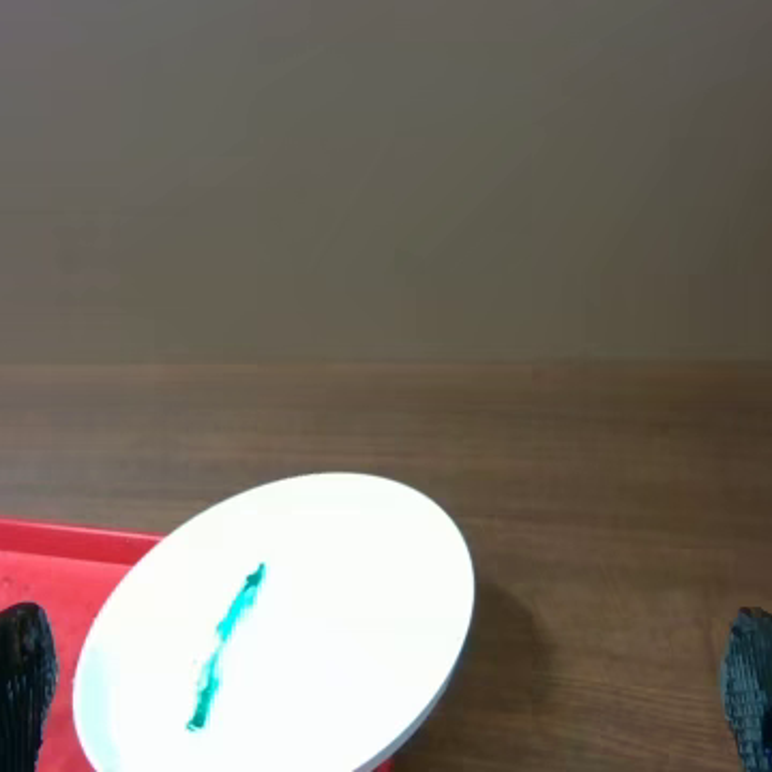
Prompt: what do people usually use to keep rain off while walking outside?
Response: an umbrella or raincoat

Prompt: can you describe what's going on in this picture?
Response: a round white plate with a streaky green mark on it is tilted over a red tray on a brown wood-grain surface. dark ridged gripper fingers poke in at the left and right edges, and the background is a plain greyish brown.

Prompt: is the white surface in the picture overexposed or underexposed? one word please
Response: overexposed

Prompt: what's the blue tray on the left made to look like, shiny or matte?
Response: the tray is red, not blue

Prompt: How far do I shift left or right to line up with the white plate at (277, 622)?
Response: left by 0.054 metres

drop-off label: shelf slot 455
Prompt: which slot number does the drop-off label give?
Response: the label says shelf slot 455.

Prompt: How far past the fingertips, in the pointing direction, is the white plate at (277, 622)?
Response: about 0.184 metres

